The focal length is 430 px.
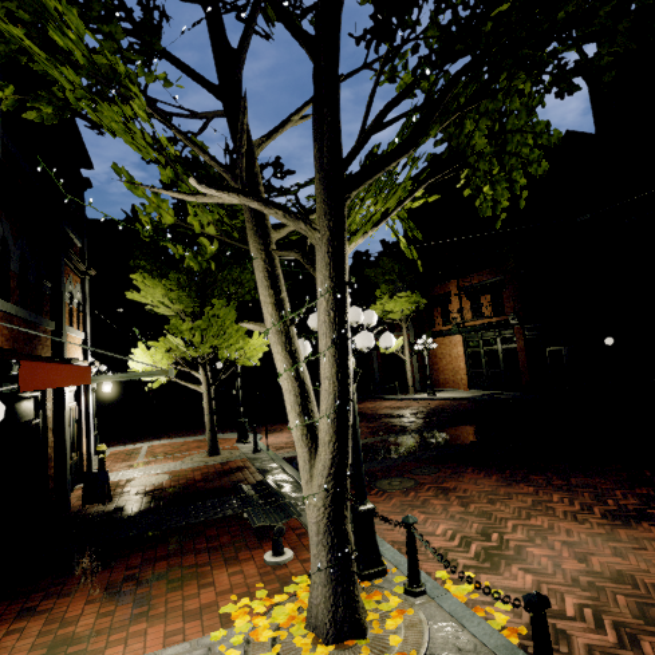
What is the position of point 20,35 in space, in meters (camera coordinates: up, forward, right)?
(2.33, 3.36, -2.43)

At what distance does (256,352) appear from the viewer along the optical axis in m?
13.7

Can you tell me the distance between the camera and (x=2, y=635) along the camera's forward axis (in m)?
5.22

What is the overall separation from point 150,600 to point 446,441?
998 cm

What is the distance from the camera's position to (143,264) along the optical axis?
12.6 m

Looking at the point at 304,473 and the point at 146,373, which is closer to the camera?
the point at 304,473

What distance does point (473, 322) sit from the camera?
1019 inches

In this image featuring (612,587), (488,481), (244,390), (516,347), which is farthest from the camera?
(244,390)

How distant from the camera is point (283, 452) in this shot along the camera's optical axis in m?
14.5

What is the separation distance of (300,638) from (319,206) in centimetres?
439

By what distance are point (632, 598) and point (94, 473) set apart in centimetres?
1022

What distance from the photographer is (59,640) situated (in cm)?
499

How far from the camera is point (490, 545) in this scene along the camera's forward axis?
637 centimetres

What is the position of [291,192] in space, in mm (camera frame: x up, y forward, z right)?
(2262, 7046, -590)

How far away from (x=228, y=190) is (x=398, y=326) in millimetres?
28462

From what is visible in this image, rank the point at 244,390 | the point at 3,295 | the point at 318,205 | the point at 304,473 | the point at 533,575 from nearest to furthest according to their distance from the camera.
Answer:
the point at 318,205 → the point at 304,473 → the point at 533,575 → the point at 3,295 → the point at 244,390

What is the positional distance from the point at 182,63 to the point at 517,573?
26.3ft

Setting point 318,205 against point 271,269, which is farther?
point 271,269

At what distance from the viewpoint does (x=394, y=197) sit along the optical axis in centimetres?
383

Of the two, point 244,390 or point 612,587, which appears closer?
point 612,587

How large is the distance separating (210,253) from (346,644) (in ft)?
16.1

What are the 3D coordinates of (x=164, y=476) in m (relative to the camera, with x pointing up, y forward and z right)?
(-4.07, 12.10, -4.49)

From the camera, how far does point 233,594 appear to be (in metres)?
5.57
